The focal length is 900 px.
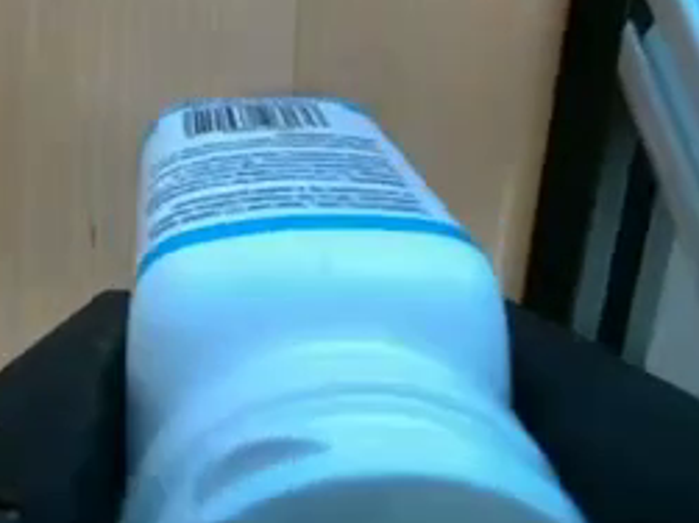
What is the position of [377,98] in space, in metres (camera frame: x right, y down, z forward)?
(0.004, -0.028, 0.153)

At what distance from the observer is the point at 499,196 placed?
0.173m

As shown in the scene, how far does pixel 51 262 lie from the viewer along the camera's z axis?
140 mm

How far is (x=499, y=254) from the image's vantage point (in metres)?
0.180

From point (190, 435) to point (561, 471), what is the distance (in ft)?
0.106

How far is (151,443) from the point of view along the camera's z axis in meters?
0.074

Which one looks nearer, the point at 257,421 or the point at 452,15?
the point at 257,421

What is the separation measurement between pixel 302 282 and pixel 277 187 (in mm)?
15

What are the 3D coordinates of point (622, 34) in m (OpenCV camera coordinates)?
(0.048, -0.041, 0.168)

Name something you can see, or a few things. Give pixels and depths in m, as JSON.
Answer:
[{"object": "white bottle", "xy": [302, 343], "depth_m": 0.076}]

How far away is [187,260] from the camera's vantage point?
7.9cm

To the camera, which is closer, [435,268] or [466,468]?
[466,468]

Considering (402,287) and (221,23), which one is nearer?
(402,287)

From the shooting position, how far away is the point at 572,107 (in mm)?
174

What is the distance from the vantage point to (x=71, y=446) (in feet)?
0.225

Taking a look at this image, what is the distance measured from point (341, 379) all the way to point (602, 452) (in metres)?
0.022

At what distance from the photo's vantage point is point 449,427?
6.6cm

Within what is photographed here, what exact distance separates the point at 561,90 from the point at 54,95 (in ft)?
0.308
